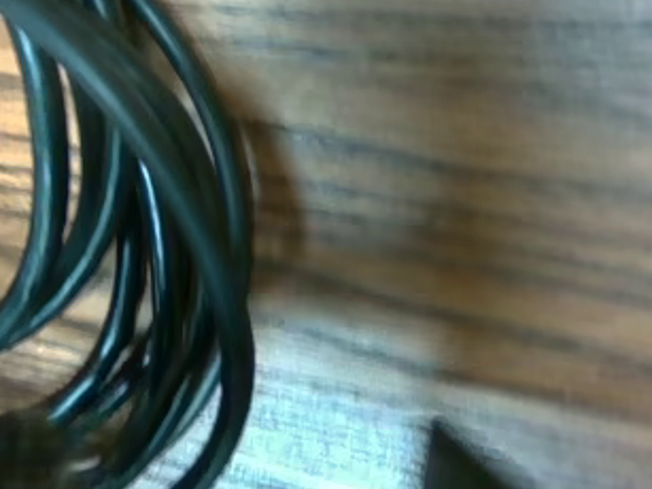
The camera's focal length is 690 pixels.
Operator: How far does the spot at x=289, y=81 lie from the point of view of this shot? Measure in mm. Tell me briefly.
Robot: Measured from the camera, the spot at x=289, y=81 is 106mm away.
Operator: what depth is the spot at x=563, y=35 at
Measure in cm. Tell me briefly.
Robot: The camera is separated from the spot at x=563, y=35 by 10.0cm.
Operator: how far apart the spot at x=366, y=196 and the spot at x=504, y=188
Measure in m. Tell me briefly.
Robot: The spot at x=366, y=196 and the spot at x=504, y=188 sit about 0.021m from each other.
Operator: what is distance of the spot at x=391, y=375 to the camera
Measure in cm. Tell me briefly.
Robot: Measured from the camera, the spot at x=391, y=375 is 11.7cm away.
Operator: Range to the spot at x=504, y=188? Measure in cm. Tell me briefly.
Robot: Looking through the camera, the spot at x=504, y=188 is about 10.7cm away.
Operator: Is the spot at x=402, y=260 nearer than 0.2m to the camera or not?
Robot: Yes
